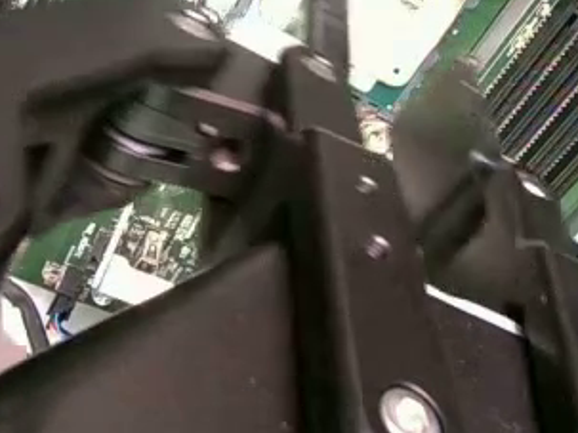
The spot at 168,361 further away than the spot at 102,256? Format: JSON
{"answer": false}

